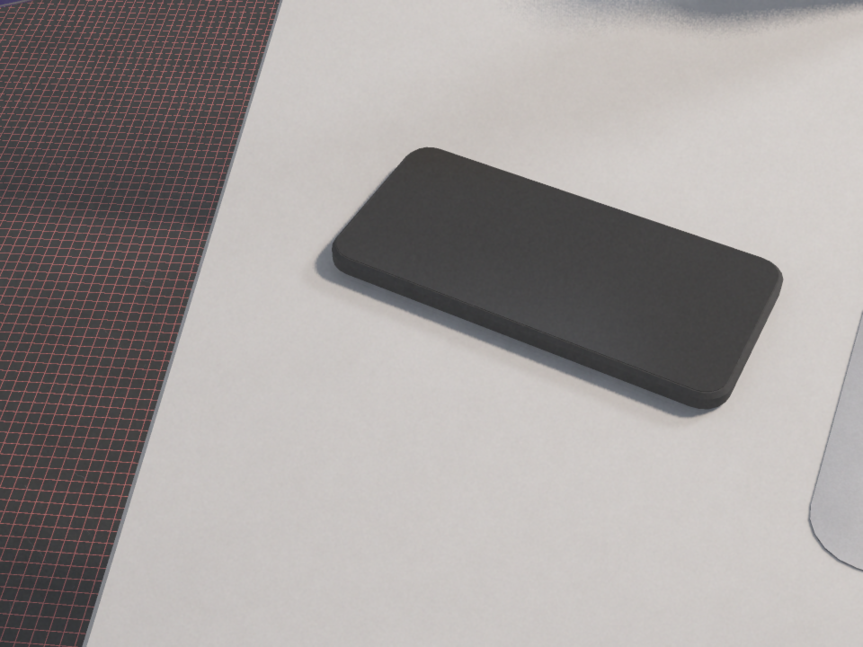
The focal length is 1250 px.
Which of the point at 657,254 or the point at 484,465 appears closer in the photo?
the point at 484,465

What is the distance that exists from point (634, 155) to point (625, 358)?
11.8cm

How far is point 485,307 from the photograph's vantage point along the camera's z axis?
435mm

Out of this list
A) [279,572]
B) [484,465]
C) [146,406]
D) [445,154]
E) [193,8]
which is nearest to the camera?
[279,572]

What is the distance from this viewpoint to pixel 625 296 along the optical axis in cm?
43.8

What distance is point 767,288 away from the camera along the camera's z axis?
0.44 metres

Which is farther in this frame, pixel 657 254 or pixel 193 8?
pixel 193 8

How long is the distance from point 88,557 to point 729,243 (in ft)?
2.52

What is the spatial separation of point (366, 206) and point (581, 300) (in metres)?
0.09

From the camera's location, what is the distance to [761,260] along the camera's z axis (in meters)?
0.45

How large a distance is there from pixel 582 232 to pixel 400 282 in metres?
0.07

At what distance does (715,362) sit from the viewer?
0.42m

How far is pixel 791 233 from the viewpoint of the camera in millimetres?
472

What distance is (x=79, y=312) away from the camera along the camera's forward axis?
127.6 cm

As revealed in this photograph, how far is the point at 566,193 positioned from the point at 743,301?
0.08 m

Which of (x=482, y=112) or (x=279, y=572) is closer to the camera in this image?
(x=279, y=572)

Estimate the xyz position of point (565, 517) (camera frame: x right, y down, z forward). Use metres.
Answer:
(0.042, 0.060, 0.385)

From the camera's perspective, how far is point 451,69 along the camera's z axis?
1.787 ft

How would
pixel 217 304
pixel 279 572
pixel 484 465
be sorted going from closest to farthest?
1. pixel 279 572
2. pixel 484 465
3. pixel 217 304

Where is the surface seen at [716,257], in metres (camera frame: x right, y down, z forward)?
(0.103, -0.024, 0.452)

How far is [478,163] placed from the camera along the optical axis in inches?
19.22

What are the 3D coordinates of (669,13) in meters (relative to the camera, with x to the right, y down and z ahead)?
(0.109, -0.143, 0.574)

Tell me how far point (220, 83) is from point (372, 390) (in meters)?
1.19
